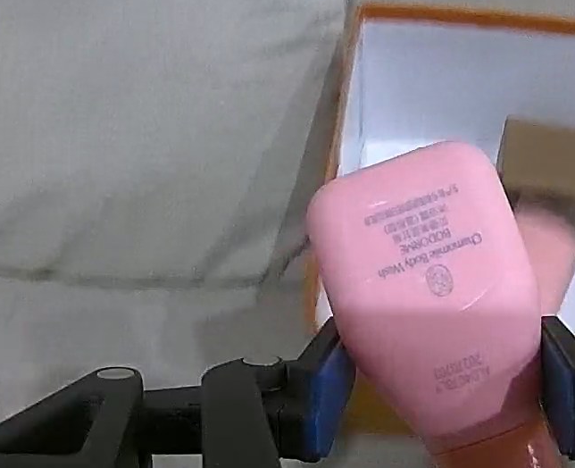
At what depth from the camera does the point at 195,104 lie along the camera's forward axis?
14.39 inches

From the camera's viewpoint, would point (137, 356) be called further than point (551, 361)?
Yes

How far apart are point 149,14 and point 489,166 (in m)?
0.280

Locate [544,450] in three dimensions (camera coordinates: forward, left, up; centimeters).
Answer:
(12.9, -5.3, -4.8)

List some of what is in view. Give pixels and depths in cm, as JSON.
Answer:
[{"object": "pink bottle", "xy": [427, 282], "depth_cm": 12.4}]

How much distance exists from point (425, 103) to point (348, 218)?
0.301 m

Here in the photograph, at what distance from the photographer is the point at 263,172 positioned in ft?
1.243

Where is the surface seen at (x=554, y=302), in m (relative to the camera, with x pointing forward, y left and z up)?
(0.326, -0.139, -0.038)

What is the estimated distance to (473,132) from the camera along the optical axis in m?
0.425

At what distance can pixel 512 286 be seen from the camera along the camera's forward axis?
122mm

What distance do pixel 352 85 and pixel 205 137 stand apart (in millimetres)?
87

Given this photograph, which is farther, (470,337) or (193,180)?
(193,180)

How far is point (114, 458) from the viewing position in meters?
0.080

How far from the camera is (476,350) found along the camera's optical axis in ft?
0.406

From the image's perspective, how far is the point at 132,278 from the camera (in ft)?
1.336

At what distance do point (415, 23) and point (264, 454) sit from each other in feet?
1.076

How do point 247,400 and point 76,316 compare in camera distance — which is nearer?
point 247,400

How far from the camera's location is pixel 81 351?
39.3 centimetres
